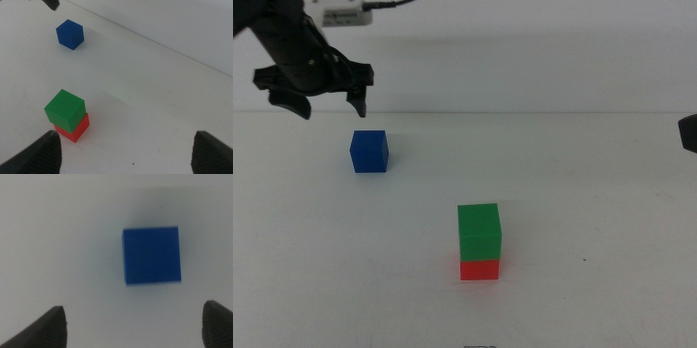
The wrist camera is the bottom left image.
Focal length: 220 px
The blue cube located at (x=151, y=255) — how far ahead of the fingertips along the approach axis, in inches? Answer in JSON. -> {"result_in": 3.5}
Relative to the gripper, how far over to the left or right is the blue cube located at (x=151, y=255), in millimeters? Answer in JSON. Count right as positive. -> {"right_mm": 16}
